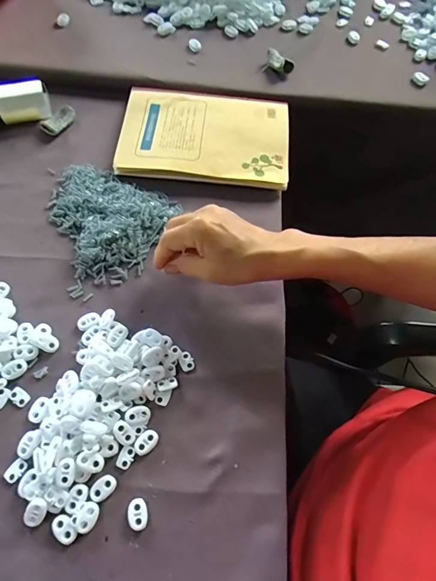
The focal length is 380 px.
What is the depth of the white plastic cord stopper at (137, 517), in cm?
31.1
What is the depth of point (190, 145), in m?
0.469
